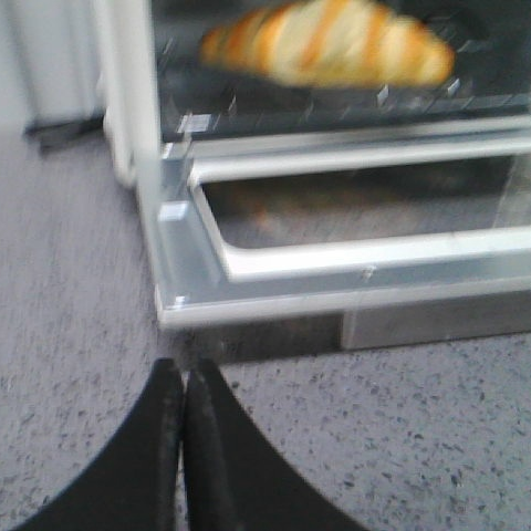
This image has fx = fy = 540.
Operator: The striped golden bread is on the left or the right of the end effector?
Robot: right
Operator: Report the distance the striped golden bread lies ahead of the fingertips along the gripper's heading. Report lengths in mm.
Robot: 234
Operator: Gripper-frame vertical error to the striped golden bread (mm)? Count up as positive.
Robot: +69
